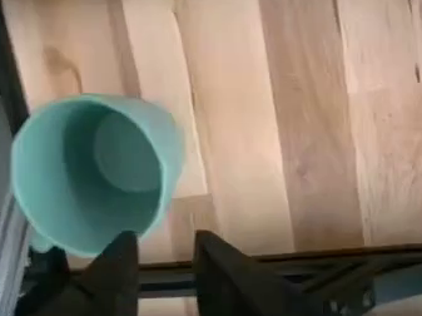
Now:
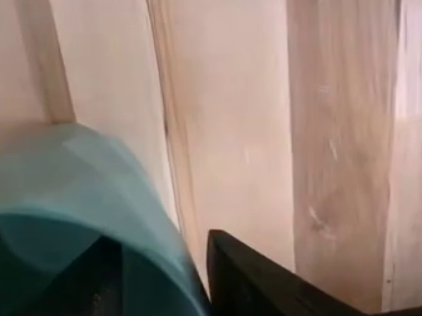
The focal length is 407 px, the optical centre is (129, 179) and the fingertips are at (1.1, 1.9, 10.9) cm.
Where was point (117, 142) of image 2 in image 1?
[163, 110]
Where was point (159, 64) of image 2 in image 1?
[188, 66]
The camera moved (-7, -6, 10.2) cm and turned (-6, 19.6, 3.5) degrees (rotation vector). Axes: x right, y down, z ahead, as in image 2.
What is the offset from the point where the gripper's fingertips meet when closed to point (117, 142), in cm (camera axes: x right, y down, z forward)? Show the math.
Match in image 1: (163, 110)
Lens distortion: small
Without the rotation = (163, 110) rotated by (6, -19.6, -3.5) degrees = (14, 64)
Disparity in x = 14 - 117 = -103 px
Pixels from centre = 14 - 129 = -115 px
Depth = (focal length * move right - pixels from centre * move ahead) / disparity = (407 * (-7) - (-115) * 10.2) / (-103) = (-2849 - (-1173)) / (-103) = -1676 / (-103) = 16.3 cm
Right of the camera = (x - centre x) * depth / focal length = (117 - 129) * 16.3 / 407 = -0.5 cm
Down from the camera = (y - centre y) * depth / focal length = (142 - 179) * 16.3 / 407 = -1.5 cm
Offset = (right, down, depth) - fingertips = (-0.5, -1.5, 16.3) - (1.1, 1.9, 10.9) = (-1.6, -3.4, 5.4) cm
Is that point where the fingertips would close? no
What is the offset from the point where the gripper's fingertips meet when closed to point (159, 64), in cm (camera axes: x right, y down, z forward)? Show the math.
Match in image 1: (188, 66)
Lens distortion: small
Without the rotation = (188, 66) rotated by (6, -19.6, -3.5) degrees = (38, 17)
Disparity in x = 38 - 159 = -121 px
Pixels from centre = 38 - 129 = -91 px
Depth = (focal length * move right - pixels from centre * move ahead) / disparity = (407 * (-7) - (-91) * 10.2) / (-121) = (-2849 - (-928.2)) / (-121) = -1920.8 / (-121) = 15.9 cm
Right of the camera = (x - centre x) * depth / focal length = (159 - 129) * 15.9 / 407 = 1.2 cm
Down from the camera = (y - centre y) * depth / focal length = (64 - 179) * 15.9 / 407 = -4.5 cm
Offset = (right, down, depth) - fingertips = (1.2, -4.5, 15.9) - (1.1, 1.9, 10.9) = (0.1, -6.4, 5.0) cm
Is that point where the fingertips would close? no
